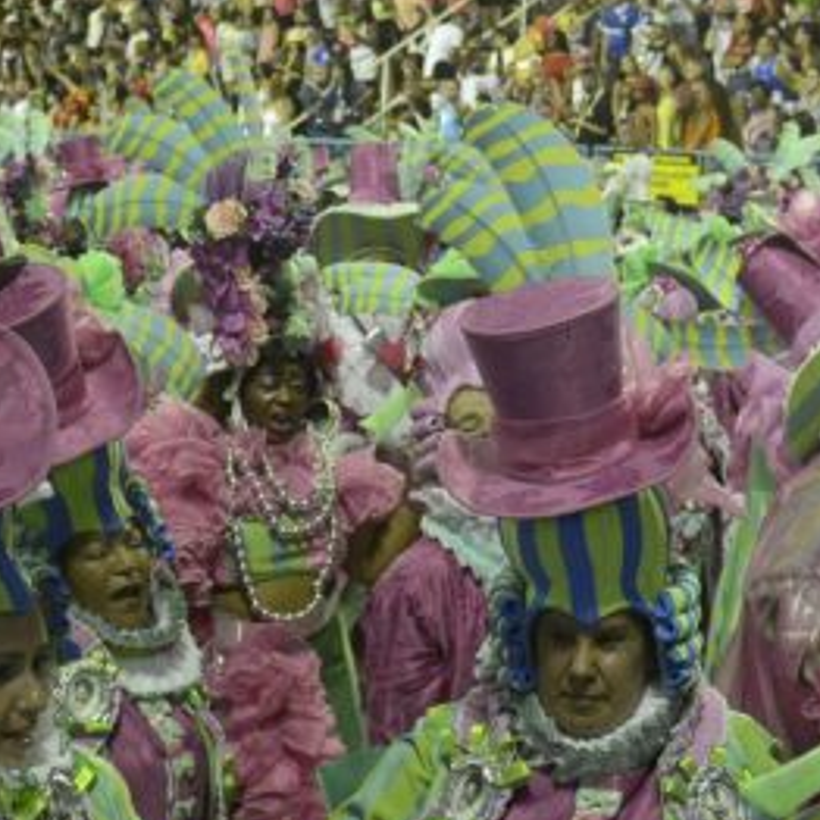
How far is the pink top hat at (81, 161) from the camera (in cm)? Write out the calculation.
Endpoints: (52, 161), (120, 161)
True size ≈ 32.3 cm
Size in the image = 120 - 52 = 68 px
Focal length ≈ 2400 px
Depth = focal length · true size / size in the image = 2400 · 32.3 / 68 = 1140.0 cm
